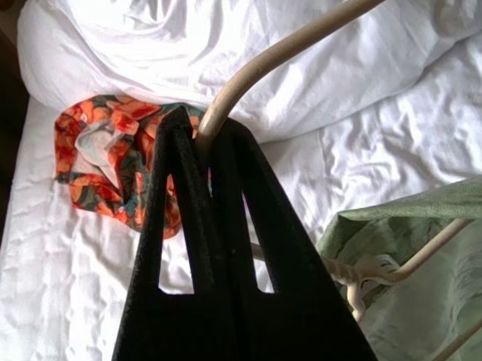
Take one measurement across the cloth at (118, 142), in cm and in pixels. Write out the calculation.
True span ≈ 22.9 cm
Endpoints: (92, 210), (136, 100)
Apparent span = √((136 − 92)² + (210 − 100)²) = 118 px
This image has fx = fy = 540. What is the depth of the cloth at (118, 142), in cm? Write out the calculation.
Depth = focal length × true span ÷ apparent span = 540 × 22.9 ÷ 118 = 104.8 cm
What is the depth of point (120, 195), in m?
0.993
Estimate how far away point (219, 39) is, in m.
0.865
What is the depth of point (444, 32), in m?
0.809
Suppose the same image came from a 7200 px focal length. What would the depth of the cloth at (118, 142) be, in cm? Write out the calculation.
Depth = focal length × true span ÷ apparent span = 7200 × 22.9 ÷ 118 = 1397.3 cm
